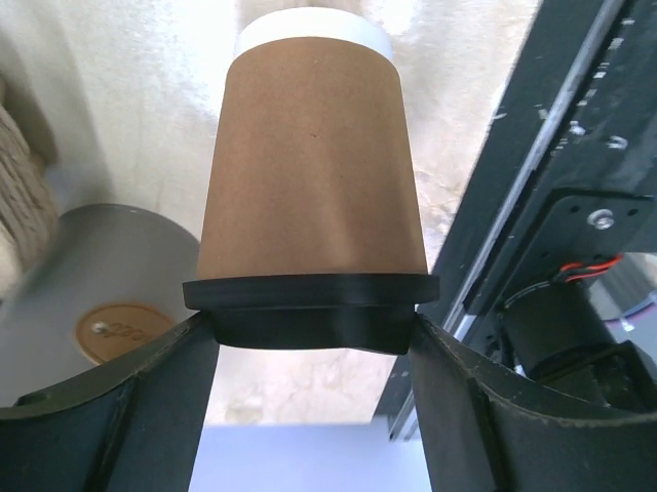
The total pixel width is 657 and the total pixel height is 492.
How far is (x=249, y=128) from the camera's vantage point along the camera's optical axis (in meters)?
0.130

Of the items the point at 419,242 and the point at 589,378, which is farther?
the point at 589,378

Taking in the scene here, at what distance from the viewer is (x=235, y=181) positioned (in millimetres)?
127

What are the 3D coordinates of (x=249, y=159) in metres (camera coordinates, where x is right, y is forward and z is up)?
(-0.027, 0.126, 0.028)

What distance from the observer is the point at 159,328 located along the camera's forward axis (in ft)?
0.660

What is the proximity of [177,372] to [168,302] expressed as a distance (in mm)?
122

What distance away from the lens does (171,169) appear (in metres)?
0.223

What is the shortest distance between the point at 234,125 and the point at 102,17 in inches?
3.66

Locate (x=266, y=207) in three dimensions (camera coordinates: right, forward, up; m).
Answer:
(-0.020, 0.119, 0.012)

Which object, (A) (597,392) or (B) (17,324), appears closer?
(B) (17,324)

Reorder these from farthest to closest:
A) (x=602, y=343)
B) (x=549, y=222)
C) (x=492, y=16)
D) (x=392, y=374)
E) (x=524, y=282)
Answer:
1. (x=392, y=374)
2. (x=524, y=282)
3. (x=549, y=222)
4. (x=602, y=343)
5. (x=492, y=16)

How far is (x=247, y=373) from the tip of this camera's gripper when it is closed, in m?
0.268

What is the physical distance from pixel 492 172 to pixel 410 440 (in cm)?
40.1

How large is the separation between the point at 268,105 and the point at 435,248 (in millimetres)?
184

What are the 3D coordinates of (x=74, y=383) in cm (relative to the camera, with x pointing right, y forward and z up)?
(-5.1, 7.7, -2.6)

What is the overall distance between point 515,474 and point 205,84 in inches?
7.68

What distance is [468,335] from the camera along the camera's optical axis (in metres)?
0.354

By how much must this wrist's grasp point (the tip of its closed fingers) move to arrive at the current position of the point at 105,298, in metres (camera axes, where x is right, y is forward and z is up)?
(-0.103, 0.044, 0.000)

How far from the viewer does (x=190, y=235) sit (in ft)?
0.841

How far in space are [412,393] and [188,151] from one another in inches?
13.73

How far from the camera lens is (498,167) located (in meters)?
0.246

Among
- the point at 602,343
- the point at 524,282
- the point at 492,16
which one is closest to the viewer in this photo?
the point at 492,16

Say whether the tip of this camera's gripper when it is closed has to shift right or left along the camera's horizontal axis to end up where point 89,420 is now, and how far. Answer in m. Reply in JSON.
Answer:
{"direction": "left", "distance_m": 0.032}

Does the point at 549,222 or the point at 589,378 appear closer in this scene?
the point at 589,378

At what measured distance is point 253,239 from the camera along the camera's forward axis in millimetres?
117

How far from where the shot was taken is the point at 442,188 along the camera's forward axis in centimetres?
24.5

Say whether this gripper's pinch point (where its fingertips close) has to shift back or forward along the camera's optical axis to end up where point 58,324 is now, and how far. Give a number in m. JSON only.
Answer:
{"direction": "forward", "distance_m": 0.029}
